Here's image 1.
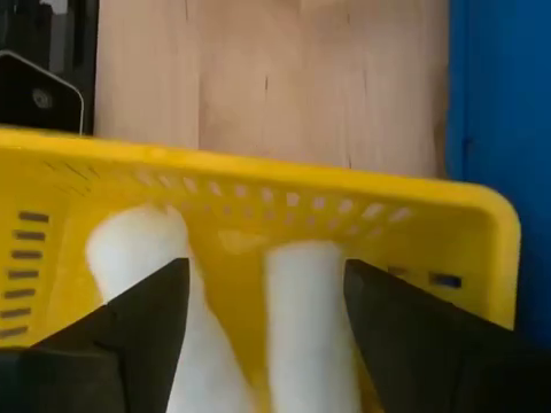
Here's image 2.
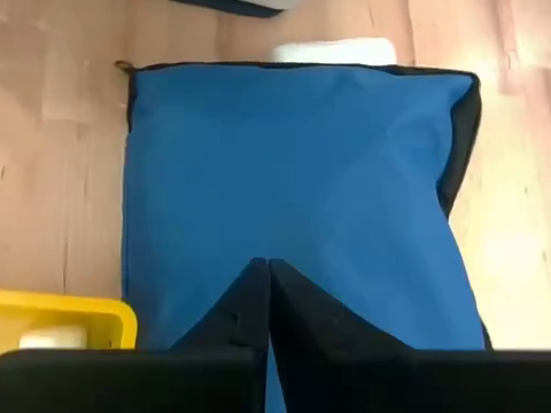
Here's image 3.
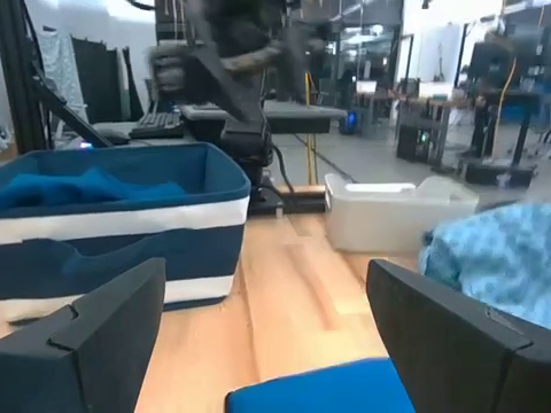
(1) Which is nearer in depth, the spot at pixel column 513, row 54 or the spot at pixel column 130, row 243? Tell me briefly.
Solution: The spot at pixel column 130, row 243, by the look of it.
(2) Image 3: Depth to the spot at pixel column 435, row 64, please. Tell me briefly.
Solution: Depth: 4815mm.
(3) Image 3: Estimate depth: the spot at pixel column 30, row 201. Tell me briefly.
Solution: Estimated at 305mm.
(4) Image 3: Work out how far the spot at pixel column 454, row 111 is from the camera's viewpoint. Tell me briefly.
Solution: Roughly 4651mm.
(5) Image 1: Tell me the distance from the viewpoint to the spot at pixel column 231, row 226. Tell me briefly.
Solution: I'd say 141mm.
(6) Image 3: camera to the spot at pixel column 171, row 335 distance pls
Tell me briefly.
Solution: Looks like 347mm.
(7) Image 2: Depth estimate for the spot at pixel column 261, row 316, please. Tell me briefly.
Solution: Around 69mm.
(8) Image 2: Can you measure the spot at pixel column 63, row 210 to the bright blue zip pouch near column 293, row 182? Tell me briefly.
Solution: It comes to 114mm.
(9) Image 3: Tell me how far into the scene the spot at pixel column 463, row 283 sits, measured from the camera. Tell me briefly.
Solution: About 386mm from the camera.
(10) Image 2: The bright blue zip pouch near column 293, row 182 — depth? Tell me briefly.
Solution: About 165mm from the camera.
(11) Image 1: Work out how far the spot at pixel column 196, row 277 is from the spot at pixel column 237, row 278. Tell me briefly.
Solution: Around 16mm, point to point.
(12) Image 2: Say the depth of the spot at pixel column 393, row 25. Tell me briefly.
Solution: Estimated at 265mm.
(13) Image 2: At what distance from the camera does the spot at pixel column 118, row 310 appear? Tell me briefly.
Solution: I'd estimate 125mm.
